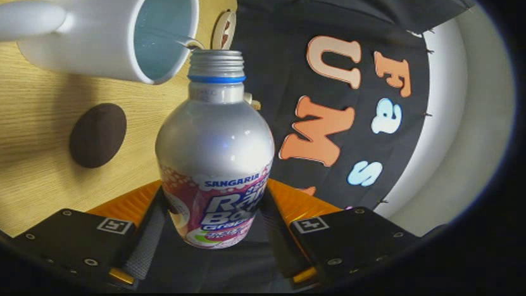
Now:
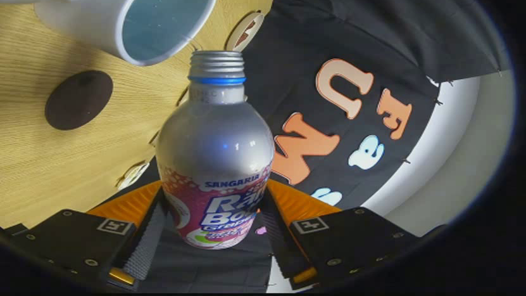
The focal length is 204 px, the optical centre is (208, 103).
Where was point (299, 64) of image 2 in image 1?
[285, 51]
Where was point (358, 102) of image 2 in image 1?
[356, 71]
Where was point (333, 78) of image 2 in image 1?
[322, 55]
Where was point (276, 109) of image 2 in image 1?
[283, 98]
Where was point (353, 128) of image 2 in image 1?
[362, 96]
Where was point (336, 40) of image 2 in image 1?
[310, 19]
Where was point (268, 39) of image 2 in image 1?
[248, 34]
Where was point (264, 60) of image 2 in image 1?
[255, 56]
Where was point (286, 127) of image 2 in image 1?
[299, 113]
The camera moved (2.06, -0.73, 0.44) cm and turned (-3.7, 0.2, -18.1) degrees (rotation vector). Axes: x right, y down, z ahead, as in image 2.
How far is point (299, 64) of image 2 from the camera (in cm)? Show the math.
In image 1: (285, 51)
Lens distortion: too large to triangulate
Depth by eye ≈ 80.2 cm
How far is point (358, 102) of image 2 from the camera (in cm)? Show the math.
In image 1: (356, 71)
Lens distortion: too large to triangulate
Depth by eye ≈ 74.9 cm
